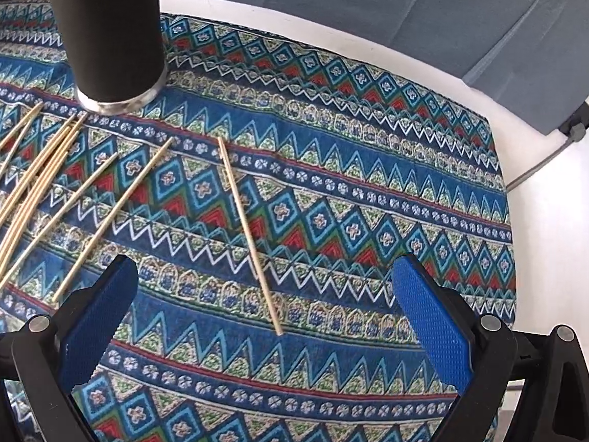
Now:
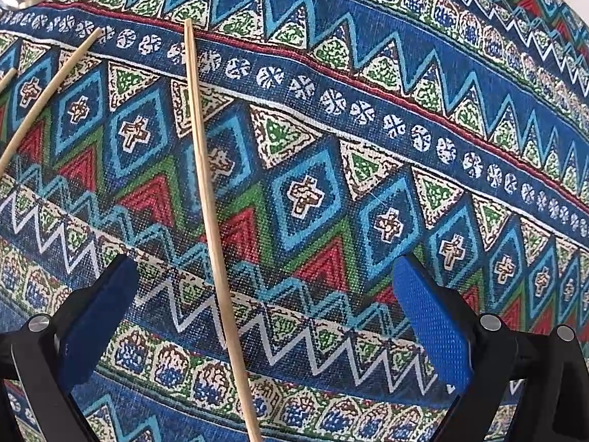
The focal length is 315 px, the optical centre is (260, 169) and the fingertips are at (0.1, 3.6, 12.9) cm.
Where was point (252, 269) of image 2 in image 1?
[264, 242]
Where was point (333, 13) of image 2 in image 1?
[285, 131]
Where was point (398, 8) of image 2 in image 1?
[316, 125]
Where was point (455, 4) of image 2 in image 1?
[347, 117]
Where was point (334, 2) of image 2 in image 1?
[286, 126]
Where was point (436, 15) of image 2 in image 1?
[336, 125]
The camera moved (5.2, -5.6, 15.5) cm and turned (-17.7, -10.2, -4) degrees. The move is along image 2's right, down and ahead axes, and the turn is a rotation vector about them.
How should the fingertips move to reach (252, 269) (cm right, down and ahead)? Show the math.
Same point in image 1: (264, 242)
Lens distortion: small
Corrected for the turn = (264, 242) rotated by (17.7, 10.2, 4) degrees = (319, 146)
Disparity in y = 146 - 269 = -123 px
Pixels from centre = 146 - 169 = -23 px
Depth = (focal length * move down - pixels from centre * move ahead) / disparity = (315 * (-5.6) - (-23) * 15.5) / (-123) = (-1764 - (-356.5)) / (-123) = -1407.5 / (-123) = 11.4 cm
Right of the camera: about -0.3 cm
Down from the camera: about 3.8 cm
Offset = (right, down, depth) - fingertips = (-0.3, 3.8, 11.4) - (0.1, 3.6, 12.9) = (-0.4, 0.2, -1.5) cm
Between the fingers? yes
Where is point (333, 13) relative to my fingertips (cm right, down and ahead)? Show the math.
Same point in image 1: (285, 131)
Lens distortion: too large to triangulate
Estimated depth: about 13.5 cm
Right of the camera: about 3.5 cm
Down from the camera: about -7.5 cm
Offset = (right, down, depth) - fingertips = (3.5, -7.5, 13.5) - (0.1, 3.6, 12.9) = (3.4, -11.1, 0.6) cm
Between the fingers? no
